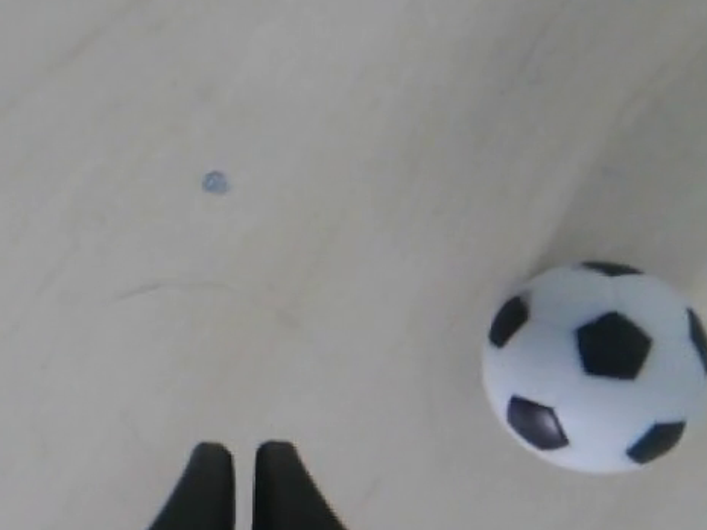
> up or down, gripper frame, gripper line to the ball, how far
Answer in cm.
Up by 2.4 centimeters
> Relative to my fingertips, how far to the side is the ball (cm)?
Right by 5.4 centimeters
